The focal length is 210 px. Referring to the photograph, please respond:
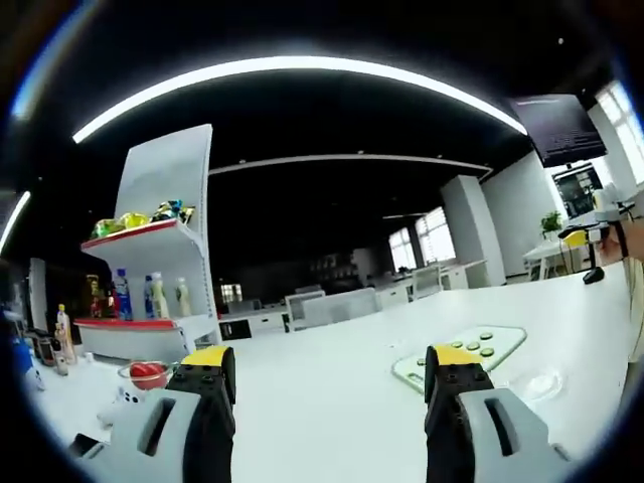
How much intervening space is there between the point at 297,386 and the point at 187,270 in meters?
0.797

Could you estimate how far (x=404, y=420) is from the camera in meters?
0.202

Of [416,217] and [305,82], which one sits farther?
[416,217]

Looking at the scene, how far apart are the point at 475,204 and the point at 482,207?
241 mm

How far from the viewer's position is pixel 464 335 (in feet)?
1.367

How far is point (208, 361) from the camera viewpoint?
8.0cm

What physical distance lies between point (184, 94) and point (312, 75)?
1.374 metres

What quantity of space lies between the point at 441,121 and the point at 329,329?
3.262 metres

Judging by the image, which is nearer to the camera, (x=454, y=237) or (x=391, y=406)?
(x=391, y=406)

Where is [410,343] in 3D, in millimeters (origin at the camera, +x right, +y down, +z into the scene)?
(226, 272, 513)

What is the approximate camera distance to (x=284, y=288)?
165.32 inches

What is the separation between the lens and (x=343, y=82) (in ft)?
6.007

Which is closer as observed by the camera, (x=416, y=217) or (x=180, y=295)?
(x=180, y=295)

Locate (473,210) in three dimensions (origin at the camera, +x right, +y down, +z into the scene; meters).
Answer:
(3.004, -0.708, 3.619)

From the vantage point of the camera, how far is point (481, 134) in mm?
2732

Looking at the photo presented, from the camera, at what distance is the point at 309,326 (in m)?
1.117

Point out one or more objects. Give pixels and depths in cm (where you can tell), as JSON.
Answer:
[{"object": "petri dish", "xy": [541, 384]}, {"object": "desk", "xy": [322, 372], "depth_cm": 44.5}]

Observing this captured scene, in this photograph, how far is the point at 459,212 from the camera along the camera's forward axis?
395.7cm
